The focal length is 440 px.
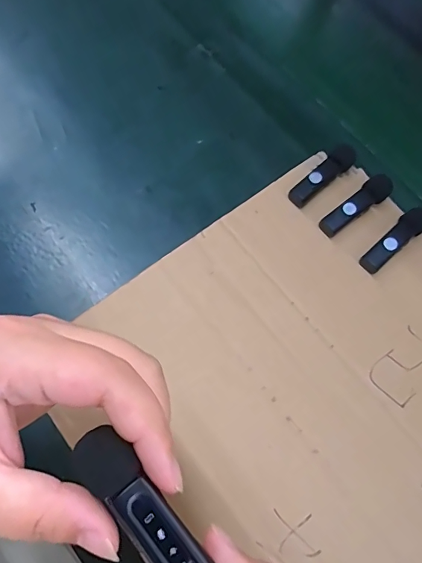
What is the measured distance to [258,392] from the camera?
29.5 cm

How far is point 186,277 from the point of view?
317 millimetres

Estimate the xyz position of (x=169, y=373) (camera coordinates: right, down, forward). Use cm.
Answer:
(-2.8, 6.2, 29.1)

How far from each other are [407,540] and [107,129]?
0.40 meters

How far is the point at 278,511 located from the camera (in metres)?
0.27

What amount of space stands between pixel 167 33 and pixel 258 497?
1.468 ft

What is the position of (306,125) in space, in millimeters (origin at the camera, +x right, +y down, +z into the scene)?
(96, -157, 437)

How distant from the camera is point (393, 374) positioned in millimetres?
302

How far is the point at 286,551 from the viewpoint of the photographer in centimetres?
26.3

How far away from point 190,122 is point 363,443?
31.8 cm

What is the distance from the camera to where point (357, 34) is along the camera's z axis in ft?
2.06

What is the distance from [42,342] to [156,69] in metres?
0.38

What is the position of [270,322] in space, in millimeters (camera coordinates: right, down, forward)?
(43, 30, 311)

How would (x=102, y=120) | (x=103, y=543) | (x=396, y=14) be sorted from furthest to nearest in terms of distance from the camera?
(x=396, y=14)
(x=102, y=120)
(x=103, y=543)

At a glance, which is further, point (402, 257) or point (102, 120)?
point (102, 120)

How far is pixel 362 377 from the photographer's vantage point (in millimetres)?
301

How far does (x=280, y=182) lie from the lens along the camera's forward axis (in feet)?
1.15

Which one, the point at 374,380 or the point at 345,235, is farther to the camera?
the point at 345,235

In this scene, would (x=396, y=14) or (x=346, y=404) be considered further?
(x=396, y=14)

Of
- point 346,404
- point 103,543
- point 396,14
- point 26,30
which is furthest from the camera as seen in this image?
point 396,14

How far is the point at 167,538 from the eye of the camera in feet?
0.46

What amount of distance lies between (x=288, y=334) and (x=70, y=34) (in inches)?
15.07

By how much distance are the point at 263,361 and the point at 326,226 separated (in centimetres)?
11.4
